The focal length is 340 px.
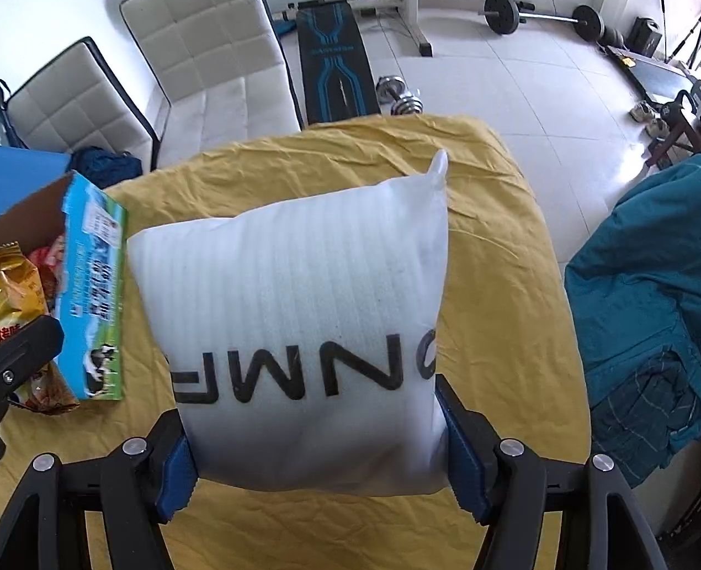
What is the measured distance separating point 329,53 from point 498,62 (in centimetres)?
88.8

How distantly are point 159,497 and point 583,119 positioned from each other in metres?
1.880

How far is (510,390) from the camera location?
303 mm

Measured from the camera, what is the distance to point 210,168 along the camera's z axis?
0.410 m

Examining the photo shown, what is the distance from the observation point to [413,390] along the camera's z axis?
79mm

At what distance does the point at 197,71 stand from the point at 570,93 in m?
1.718

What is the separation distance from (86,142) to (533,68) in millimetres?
2016

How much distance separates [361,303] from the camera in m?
0.078

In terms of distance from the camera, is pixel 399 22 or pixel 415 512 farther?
pixel 399 22

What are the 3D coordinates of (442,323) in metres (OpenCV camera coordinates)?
(0.092, 0.038, 0.328)

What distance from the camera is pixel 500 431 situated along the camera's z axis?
11.44 inches

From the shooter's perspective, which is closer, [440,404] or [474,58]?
[440,404]

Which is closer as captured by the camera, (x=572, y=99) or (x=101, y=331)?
(x=101, y=331)

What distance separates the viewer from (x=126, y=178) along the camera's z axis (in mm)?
769

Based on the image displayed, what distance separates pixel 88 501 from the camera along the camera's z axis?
0.054m

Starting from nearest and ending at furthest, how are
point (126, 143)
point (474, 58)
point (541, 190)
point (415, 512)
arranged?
point (415, 512), point (126, 143), point (541, 190), point (474, 58)

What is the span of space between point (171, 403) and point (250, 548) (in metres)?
0.192

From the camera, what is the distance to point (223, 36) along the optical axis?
0.719m

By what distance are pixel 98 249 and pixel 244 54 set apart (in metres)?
0.786

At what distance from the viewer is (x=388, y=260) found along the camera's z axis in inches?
3.09

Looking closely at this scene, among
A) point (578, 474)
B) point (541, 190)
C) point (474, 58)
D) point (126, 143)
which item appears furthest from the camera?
point (474, 58)

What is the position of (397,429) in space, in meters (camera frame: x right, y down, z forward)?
(0.012, 0.037, 0.080)

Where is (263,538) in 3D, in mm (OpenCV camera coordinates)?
(-89, 277, 285)
